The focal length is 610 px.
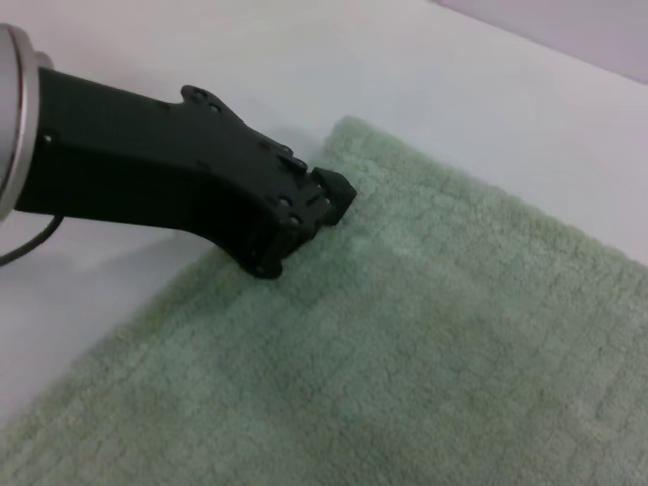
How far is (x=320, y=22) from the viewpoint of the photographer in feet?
1.219

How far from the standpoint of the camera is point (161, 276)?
0.261 m

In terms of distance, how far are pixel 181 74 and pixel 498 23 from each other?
18.4 cm

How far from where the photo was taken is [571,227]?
26.3 centimetres

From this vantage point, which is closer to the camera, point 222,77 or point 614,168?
point 614,168

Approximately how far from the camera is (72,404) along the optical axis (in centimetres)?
22.7

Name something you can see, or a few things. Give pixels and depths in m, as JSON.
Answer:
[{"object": "towel", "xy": [456, 335], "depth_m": 0.235}]

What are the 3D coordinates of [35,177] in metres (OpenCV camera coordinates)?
(-0.078, -0.018, 0.164)

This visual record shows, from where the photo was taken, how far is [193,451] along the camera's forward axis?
214mm

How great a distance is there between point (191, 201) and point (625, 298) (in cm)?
16.8

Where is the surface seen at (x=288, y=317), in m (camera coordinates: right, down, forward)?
(-0.017, 0.029, 0.245)

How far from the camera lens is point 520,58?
1.110ft

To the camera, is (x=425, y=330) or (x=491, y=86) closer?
(x=425, y=330)

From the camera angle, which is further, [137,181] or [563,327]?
[563,327]

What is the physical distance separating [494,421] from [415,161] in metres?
0.129

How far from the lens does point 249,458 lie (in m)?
0.211

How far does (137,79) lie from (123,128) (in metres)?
0.182

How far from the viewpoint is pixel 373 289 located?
25.1cm
